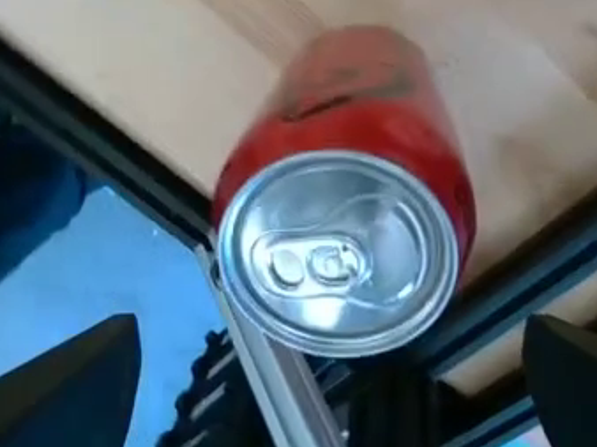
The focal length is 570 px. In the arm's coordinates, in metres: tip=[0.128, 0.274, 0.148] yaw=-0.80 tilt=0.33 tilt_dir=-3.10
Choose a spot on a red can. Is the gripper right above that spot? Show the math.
Red can: at (343, 207)
Going straight down, the gripper lands at: (364, 252)
Offset right in the picture ≈ -0.005 m
Offset up in the picture ≈ 0.011 m
Picture right, in the arm's axes = (cos(yaw), sin(yaw)) = (cos(-0.80), sin(-0.80)) = (0.697, -0.717)
Picture up, in the arm's axes = (-sin(yaw), cos(yaw)) = (0.717, 0.697)
Move = offset right · picture right + offset up · picture up = -0.005 · (0.697, -0.717) + 0.011 · (0.717, 0.697) = (0.004, 0.011) m
Target = tip + move = (0.128, 0.274) + (0.004, 0.011) = (0.132, 0.285) m
Distance to move = √(0.004² + 0.011²) = 0.012 m
Lined up (within 0.02 m)? 0.012 < 0.02, so yes
